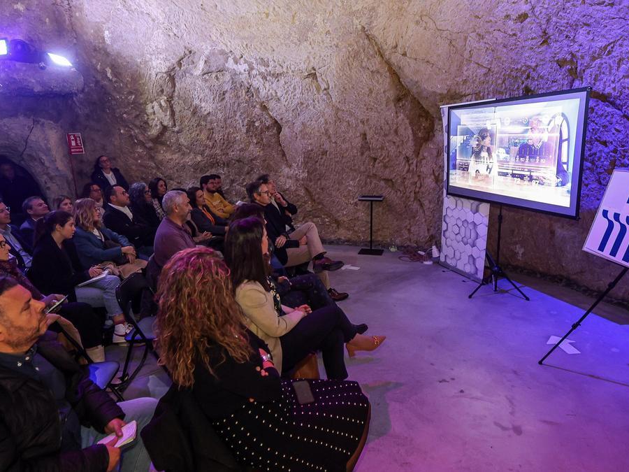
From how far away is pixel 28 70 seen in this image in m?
6.96

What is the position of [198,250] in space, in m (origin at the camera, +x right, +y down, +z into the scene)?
(-0.52, 0.07, 2.01)

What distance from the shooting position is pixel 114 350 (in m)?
3.95

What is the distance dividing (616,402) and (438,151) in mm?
4034

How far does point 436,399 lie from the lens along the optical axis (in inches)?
119

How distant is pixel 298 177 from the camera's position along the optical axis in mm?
7353

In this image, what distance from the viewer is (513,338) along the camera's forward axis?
381 cm

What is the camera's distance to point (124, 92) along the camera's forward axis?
7.67 meters

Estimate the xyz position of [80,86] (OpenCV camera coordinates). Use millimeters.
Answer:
(-3961, -2534, 7648)

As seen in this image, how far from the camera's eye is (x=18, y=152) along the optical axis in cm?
767

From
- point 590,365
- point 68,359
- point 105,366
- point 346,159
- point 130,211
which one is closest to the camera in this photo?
point 68,359

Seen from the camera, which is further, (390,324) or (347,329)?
(390,324)

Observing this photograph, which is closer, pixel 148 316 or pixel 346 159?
pixel 148 316

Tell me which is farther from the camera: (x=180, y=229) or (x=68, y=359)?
(x=180, y=229)

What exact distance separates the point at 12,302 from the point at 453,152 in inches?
187

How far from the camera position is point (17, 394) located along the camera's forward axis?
1563 millimetres

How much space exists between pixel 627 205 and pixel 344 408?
246 cm

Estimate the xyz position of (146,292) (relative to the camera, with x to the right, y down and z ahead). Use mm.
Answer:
(-1324, 446, 3551)

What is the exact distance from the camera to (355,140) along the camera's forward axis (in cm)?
677

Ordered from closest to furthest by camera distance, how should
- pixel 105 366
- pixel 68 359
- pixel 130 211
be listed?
pixel 68 359 → pixel 105 366 → pixel 130 211

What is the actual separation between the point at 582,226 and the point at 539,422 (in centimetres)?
267

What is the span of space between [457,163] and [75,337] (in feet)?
14.1

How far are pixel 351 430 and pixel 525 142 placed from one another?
3.45 m
